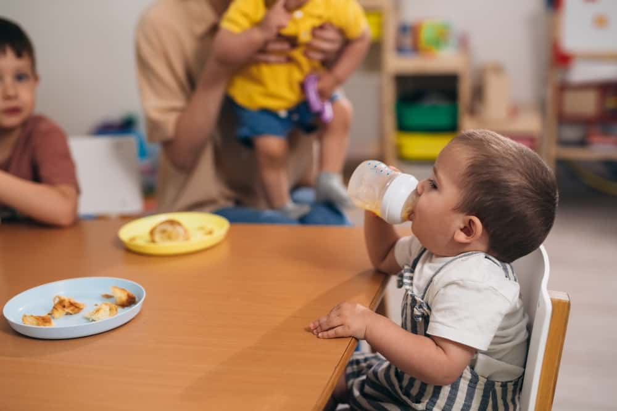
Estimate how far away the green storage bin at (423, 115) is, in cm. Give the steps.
Endpoints: (396, 116), (457, 117)
Actual size ~ 34.0 cm
Size in the image = sqrt((457 - 396)**2 + (117 - 116)**2) = 61 px
Focal length ~ 660 px
Distance from the camera = focal length * actual size / size in the image = 660 * 34.0 / 61 = 367.9 cm
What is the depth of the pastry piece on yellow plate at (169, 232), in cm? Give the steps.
Endpoints: (149, 235), (188, 232)
Actual size ~ 7.3 cm
Size in the image = sqrt((188 - 149)**2 + (235 - 232)**2) = 39 px
Distance from the camera = focal length * actual size / size in the image = 660 * 7.3 / 39 = 123.5 cm
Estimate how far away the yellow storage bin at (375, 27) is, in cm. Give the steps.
Endpoints: (371, 10), (379, 40)
Actual size ~ 17.4 cm
Size in the image = sqrt((379 - 371)**2 + (40 - 10)**2) = 31 px
Distance from the camera = focal length * actual size / size in the image = 660 * 17.4 / 31 = 370.5 cm
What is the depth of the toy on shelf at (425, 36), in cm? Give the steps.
Endpoints: (396, 37), (455, 37)
Actual size ~ 32.4 cm
Size in the image = 455 - 396 = 59 px
Distance from the camera = focal length * actual size / size in the image = 660 * 32.4 / 59 = 362.4 cm
